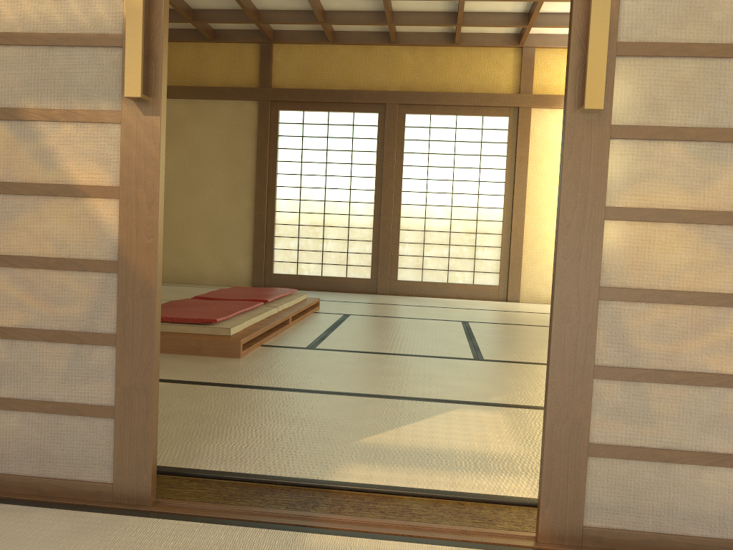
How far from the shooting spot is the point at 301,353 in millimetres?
3628

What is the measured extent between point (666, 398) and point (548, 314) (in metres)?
4.94

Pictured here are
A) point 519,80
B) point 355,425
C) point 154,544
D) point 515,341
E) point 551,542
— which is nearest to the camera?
point 154,544

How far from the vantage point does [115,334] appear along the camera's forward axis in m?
1.56

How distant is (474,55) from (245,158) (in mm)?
2933

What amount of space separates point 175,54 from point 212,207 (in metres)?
1.88

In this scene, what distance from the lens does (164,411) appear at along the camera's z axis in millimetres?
2372

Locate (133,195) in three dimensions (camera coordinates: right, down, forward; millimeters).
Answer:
(-560, -192, 1526)

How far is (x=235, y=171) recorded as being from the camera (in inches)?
301

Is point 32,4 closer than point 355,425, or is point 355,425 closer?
point 32,4

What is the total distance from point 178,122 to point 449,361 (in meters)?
5.44

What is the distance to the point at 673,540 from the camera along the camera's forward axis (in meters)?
1.44

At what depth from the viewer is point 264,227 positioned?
7.59m

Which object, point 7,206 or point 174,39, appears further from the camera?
point 174,39

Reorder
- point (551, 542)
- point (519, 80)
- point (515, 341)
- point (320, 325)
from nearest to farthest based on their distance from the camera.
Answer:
point (551, 542), point (515, 341), point (320, 325), point (519, 80)

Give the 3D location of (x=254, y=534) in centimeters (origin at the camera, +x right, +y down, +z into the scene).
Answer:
(-26, 59, 145)

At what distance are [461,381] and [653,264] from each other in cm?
178

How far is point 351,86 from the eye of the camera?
7435 mm

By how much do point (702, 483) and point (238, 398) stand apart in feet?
5.69

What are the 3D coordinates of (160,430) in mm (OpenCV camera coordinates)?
(-696, 527, 2147)

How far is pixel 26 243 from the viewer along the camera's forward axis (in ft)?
5.16

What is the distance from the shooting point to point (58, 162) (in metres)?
1.55
